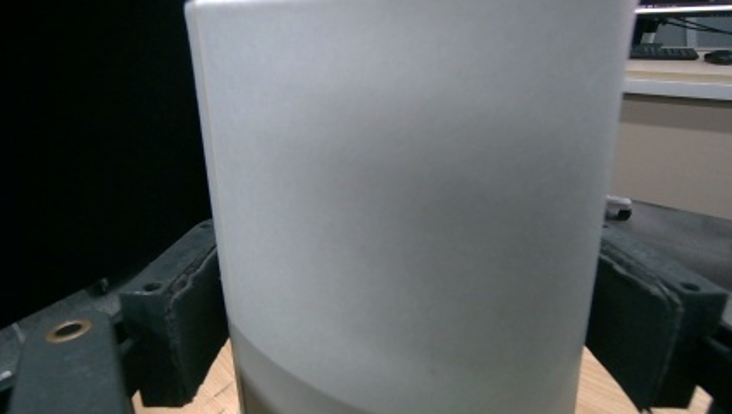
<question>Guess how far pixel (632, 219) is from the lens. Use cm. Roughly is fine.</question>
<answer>168</answer>
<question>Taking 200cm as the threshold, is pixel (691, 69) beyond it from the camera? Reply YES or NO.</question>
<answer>NO</answer>
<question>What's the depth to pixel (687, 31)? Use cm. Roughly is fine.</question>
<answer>144</answer>
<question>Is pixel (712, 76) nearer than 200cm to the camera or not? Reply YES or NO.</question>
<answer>YES</answer>
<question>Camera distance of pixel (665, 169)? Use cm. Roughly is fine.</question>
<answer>117</answer>
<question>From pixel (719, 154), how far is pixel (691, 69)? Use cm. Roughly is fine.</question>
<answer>27</answer>
